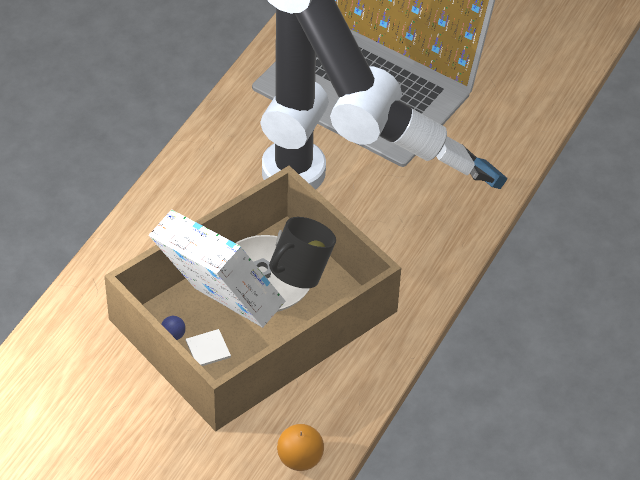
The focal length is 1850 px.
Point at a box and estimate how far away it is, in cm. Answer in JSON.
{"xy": [217, 268], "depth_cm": 296.1}
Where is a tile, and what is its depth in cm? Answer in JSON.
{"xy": [208, 347], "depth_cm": 314.0}
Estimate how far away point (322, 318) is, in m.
3.045
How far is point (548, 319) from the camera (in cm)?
411.2
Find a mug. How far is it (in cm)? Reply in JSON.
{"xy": [301, 255], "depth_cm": 310.8}
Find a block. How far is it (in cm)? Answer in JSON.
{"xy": [491, 172], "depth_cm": 317.2}
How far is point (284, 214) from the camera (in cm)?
333.2
